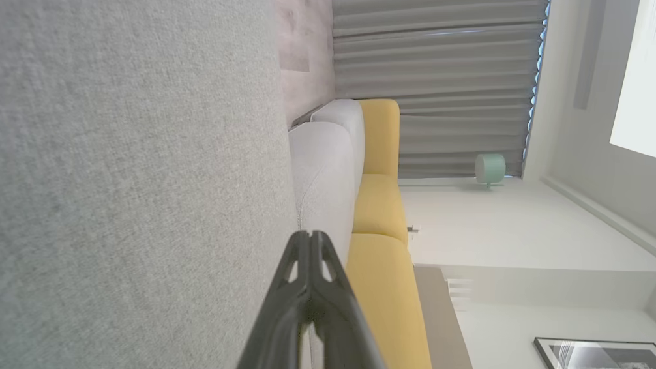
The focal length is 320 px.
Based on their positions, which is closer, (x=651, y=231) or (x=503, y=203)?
(x=651, y=231)

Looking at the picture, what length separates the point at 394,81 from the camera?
3.641 meters

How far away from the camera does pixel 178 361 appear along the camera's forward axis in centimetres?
15.8

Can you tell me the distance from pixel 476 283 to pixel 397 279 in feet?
3.098

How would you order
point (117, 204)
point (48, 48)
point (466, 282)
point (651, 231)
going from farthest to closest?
1. point (651, 231)
2. point (466, 282)
3. point (117, 204)
4. point (48, 48)

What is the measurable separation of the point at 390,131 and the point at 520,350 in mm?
1888

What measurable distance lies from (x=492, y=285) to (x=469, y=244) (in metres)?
0.351

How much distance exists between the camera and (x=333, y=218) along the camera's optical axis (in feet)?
2.902

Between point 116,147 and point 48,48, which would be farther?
point 116,147

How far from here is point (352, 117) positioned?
2080 millimetres

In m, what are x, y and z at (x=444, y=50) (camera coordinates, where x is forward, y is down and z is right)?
(3.486, -1.379, 1.197)

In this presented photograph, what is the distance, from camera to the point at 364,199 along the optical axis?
227.0 centimetres

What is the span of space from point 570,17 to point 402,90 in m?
1.646

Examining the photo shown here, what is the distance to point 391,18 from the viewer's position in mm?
3471

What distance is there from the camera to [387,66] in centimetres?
360.3

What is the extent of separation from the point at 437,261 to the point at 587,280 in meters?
0.883

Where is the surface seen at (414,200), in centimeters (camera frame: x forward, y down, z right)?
(317.9, 16.1, 84.2)

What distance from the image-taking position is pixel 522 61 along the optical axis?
11.187 ft

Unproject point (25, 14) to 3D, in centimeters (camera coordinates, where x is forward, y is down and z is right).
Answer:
(9.7, -5.5, -9.7)

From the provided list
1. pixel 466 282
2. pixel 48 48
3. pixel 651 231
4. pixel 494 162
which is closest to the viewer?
pixel 48 48

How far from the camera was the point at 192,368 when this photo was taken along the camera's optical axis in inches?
6.65

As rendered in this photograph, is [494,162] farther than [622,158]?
Yes

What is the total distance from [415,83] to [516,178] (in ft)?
5.187
